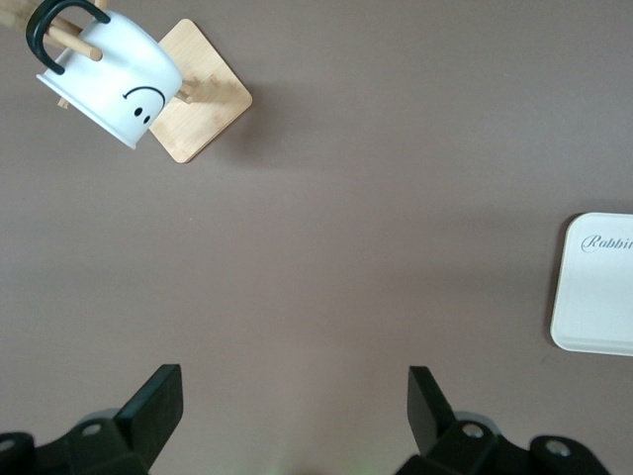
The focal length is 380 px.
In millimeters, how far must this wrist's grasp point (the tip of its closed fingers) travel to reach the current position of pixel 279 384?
547

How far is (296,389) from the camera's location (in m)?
0.672

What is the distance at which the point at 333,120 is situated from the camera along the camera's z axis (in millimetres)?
590

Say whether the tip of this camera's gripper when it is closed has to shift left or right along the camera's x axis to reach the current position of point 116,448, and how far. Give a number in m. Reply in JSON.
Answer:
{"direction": "left", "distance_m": 0.041}

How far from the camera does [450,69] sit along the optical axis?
56.2cm

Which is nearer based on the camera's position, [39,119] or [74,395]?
[39,119]

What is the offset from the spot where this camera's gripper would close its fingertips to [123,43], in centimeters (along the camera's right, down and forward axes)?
(-15.1, -22.5, 14.8)

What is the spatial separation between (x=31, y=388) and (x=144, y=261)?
1.159 feet

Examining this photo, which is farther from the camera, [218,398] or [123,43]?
[218,398]

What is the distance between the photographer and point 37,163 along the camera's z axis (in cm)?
64.8

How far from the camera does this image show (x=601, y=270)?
58.5 cm

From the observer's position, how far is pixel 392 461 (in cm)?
67.9

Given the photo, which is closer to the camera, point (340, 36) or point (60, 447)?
point (60, 447)

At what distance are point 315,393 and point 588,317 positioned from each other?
461mm

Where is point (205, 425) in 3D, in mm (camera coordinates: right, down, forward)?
(-211, 338, 702)

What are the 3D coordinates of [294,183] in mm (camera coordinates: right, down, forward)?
(-40, -92, 612)

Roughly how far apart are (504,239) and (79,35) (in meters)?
0.588

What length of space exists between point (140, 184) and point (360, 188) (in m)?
0.364

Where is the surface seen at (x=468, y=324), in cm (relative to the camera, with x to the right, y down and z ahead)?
(24.3, 13.5, 62.4)

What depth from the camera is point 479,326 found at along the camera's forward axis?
2.042 ft

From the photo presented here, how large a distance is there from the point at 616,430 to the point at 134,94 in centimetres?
84.2

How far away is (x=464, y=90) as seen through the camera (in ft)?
1.854

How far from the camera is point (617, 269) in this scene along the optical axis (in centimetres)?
58.3

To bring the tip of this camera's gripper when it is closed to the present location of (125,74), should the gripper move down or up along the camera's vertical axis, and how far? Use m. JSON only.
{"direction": "up", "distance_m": 0.202}

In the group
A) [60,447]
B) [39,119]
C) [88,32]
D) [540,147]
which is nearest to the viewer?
[60,447]

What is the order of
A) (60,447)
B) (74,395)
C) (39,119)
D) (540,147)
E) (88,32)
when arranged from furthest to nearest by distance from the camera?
(74,395), (39,119), (540,147), (88,32), (60,447)

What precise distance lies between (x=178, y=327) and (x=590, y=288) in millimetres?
680
